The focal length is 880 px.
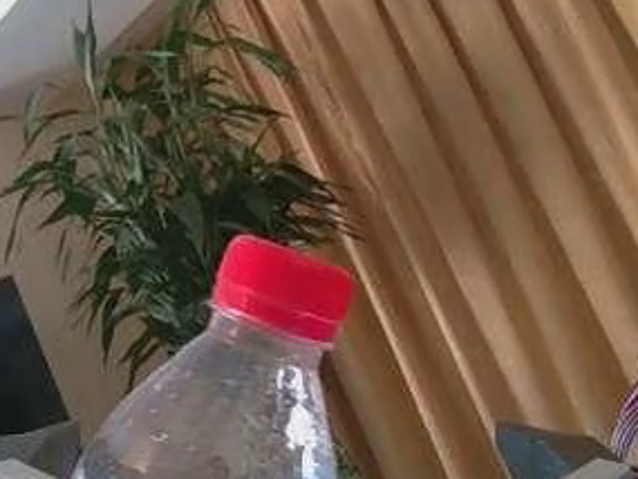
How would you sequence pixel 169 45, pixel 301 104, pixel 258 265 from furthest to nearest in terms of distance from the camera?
pixel 301 104 > pixel 169 45 > pixel 258 265

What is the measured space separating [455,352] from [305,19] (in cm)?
111.2

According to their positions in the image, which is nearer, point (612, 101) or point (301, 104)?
point (612, 101)

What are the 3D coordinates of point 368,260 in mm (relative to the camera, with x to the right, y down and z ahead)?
(148, 65, 2736)

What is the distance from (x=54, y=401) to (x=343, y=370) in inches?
36.27

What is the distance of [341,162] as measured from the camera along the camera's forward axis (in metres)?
2.734

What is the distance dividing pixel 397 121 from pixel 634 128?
67.5 cm

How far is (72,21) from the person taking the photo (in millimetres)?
2563

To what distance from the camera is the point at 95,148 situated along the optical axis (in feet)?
7.368

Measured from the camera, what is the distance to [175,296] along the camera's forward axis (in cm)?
213.3

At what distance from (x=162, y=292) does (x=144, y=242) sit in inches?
5.09

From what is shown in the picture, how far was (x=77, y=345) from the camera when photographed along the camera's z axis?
282.0 centimetres

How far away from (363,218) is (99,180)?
87.7cm

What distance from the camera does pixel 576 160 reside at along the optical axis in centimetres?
231.9

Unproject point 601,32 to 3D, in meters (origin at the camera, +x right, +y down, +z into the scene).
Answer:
(0.690, -0.511, 2.211)

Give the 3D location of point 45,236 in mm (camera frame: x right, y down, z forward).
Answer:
(-914, -11, 2870)

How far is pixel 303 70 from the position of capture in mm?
2744

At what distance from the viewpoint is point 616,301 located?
2.329 m

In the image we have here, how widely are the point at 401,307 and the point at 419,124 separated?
1.850 feet

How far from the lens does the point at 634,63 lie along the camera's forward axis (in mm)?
2179

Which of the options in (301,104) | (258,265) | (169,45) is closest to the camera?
(258,265)
